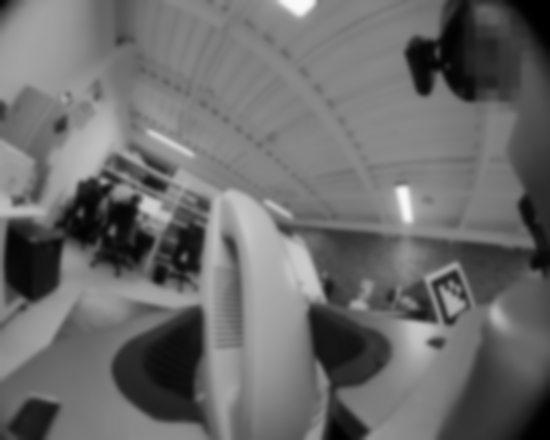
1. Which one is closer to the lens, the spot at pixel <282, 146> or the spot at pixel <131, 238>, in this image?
spot at pixel <131, 238>
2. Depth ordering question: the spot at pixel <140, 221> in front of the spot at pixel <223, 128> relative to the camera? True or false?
True
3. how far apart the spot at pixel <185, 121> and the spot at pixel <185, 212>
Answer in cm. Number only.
200
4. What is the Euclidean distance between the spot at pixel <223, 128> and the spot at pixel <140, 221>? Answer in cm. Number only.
198
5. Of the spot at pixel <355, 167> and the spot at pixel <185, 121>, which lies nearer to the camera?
spot at pixel <355, 167>
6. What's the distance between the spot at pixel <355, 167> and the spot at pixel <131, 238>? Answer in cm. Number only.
335
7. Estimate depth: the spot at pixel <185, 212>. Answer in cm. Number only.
315
